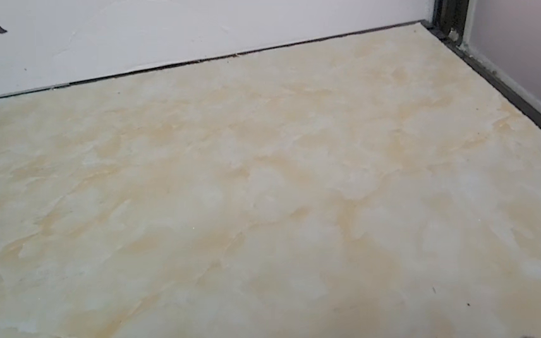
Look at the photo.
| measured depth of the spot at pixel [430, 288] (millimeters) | 228 |
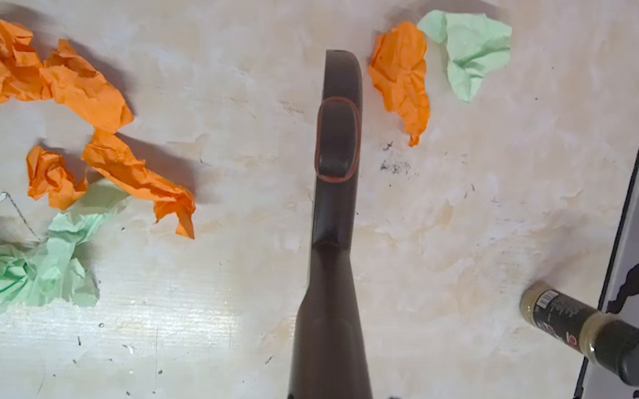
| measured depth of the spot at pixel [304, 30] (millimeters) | 298 |
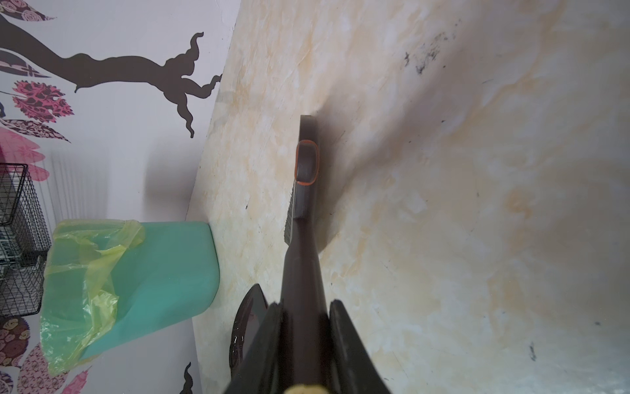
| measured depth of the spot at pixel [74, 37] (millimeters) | 407 |
